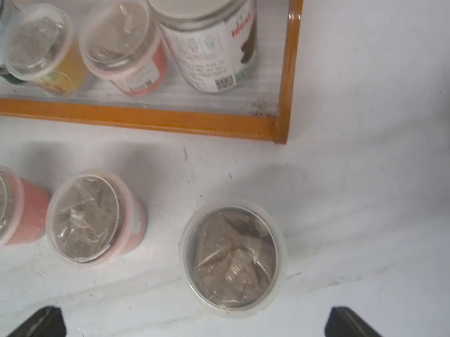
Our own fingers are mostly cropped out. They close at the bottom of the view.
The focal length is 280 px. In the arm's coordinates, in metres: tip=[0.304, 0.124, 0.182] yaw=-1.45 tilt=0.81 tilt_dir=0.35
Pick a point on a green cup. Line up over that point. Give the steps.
Green cup: pixel (234, 262)
Going straight down, the gripper lands at: (229, 291)
Offset right in the image ≈ 0.004 m
Offset up in the image ≈ 0.018 m
Image right, in the arm's axes = (cos(yaw), sin(yaw)) = (cos(-1.45), sin(-1.45)) = (0.121, -0.993)
Image up, in the arm's axes = (-sin(yaw), cos(yaw)) = (0.993, 0.121)
Move = offset right * image right + offset up * image up = 0.004 * (0.121, -0.993) + 0.018 * (0.993, 0.121) = (0.018, -0.002) m
New position = tip + move = (0.304, 0.124) + (0.018, -0.002) = (0.322, 0.122) m
Length of the move = sqrt(0.018^2 + (-0.002)^2) = 0.018 m
Lined up before moving (within 0.02 m)? 0.018 < 0.02, so yes
